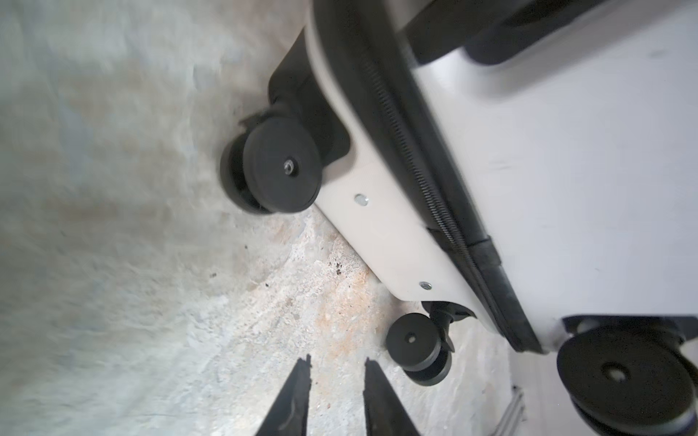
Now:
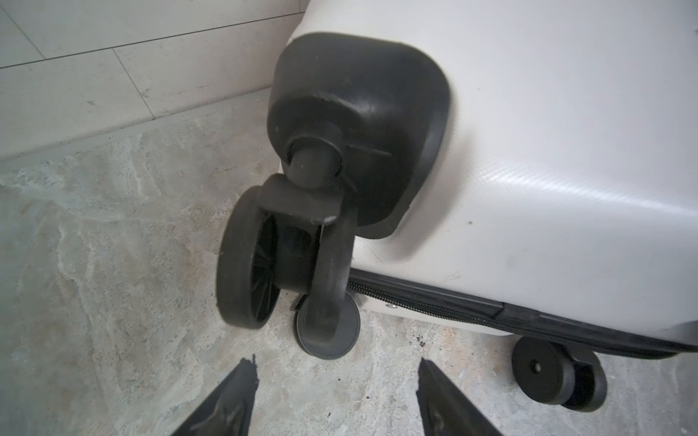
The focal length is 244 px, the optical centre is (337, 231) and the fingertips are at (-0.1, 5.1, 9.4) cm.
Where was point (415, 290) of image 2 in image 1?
[443, 170]
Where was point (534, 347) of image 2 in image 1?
[418, 323]
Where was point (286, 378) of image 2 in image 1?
[178, 197]
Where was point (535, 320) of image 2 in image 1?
[492, 268]
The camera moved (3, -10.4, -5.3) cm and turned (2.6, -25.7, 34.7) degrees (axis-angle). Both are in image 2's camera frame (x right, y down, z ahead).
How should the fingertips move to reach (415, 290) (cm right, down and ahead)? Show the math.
In image 1: (443, 170)
Lens distortion: small
Corrected for the turn = (443, 170) rotated by (-2.6, 25.7, -34.7) degrees = (527, 62)
Parallax in y = 62 - 290 = -228 px
Pixels from centre = 62 - 231 = -169 px
Depth = (focal length * move down - pixels from centre * move ahead) / parallax = (244 * (-10.4) - (-169) * (-5.3)) / (-228) = (-2537.6 - 895.7) / (-228) = -3433.3 / (-228) = 15.1 cm
Right of the camera ~ 4.8 cm
Down from the camera ~ 3.5 cm
Offset = (right, down, depth) - fingertips = (4.8, 3.5, 15.1) - (-0.1, 5.1, 9.4) = (4.9, -1.6, 5.7) cm
Between the fingers? no
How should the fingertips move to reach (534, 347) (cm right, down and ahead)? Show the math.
In image 1: (418, 323)
Lens distortion: small
Corrected for the turn = (418, 323) rotated by (-2.6, 25.7, -34.7) degrees = (635, 244)
Parallax in y = 244 - 347 = -103 px
Pixels from centre = 244 - 231 = 13 px
Depth = (focal length * move down - pixels from centre * move ahead) / parallax = (244 * (-10.4) - 13 * (-5.3)) / (-103) = (-2537.6 - (-68.9)) / (-103) = -2468.7 / (-103) = 24.0 cm
Right of the camera ~ 19.4 cm
Down from the camera ~ 10.6 cm
Offset = (right, down, depth) - fingertips = (19.4, 10.6, 24.0) - (-0.1, 5.1, 9.4) = (19.5, 5.5, 14.6) cm
Between the fingers? no
